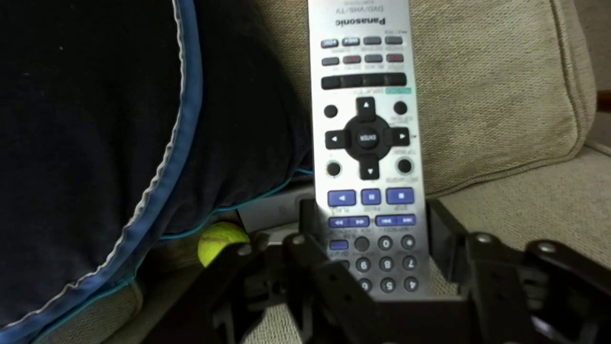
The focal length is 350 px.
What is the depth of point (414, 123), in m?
0.17
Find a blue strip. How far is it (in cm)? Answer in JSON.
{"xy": [77, 295], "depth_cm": 22.5}
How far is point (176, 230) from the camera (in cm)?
27.9
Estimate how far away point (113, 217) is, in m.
0.22
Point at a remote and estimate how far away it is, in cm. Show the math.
Position in the image: (368, 161)
Endpoints: (313, 153), (420, 145)
Size in the image = √((420 − 313)² + (153 − 145)²) = 107 px
Actual size ≈ 5.1 cm
Depth = focal length × actual size ÷ size in the image = 350 × 5.1 ÷ 107 = 16.7 cm
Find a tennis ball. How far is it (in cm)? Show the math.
Position in the image: (223, 233)
Endpoints: (197, 252), (240, 227)
Size in the image = √((240 − 197)² + (252 − 227)²) = 50 px
Actual size ≈ 5.7 cm
Depth = focal length × actual size ÷ size in the image = 350 × 5.7 ÷ 50 = 39.9 cm
